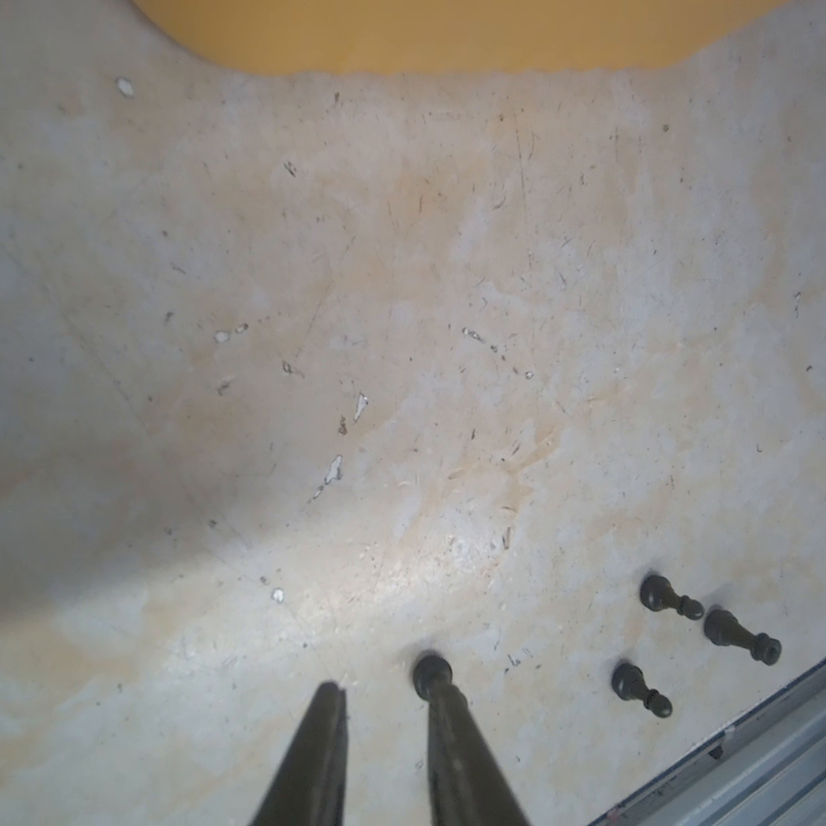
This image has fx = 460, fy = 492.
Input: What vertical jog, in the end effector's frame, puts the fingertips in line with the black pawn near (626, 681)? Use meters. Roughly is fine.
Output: 0.10 m down
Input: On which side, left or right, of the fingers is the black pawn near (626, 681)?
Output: Right
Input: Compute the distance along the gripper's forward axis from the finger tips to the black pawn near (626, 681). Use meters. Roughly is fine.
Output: 0.08 m
